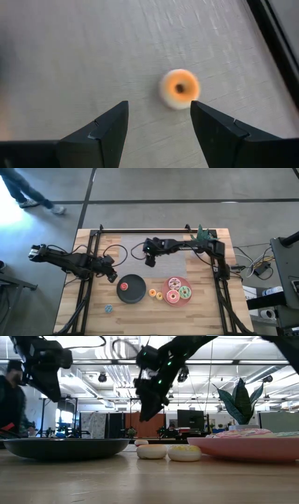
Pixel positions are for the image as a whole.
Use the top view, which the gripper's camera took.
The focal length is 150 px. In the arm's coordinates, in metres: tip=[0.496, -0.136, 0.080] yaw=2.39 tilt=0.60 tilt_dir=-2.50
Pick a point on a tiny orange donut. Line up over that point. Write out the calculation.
Tiny orange donut: pixel (179, 88)
Where the gripper would land: (149, 113)
Error right in the picture ≈ 0.035 m
Error up in the picture ≈ 0.030 m
Picture right, in the arm's axes = (cos(yaw), sin(yaw)) = (cos(2.39), sin(2.39)) = (-0.731, 0.683)
Picture up, in the arm's axes = (-sin(yaw), cos(yaw)) = (-0.683, -0.731)
Move = error right × picture right + error up × picture up = 0.035 × (-0.731, 0.683) + 0.030 × (-0.683, -0.731) = (-0.046, 0.002) m
Goal = tip + move = (0.496, -0.136) + (-0.046, 0.002) = (0.450, -0.134) m
Distance to move = √((-0.046)² + 0.002²) = 0.046 m
Already lined up (within 0.02 m)? 0.046 ≥ 0.02, so no
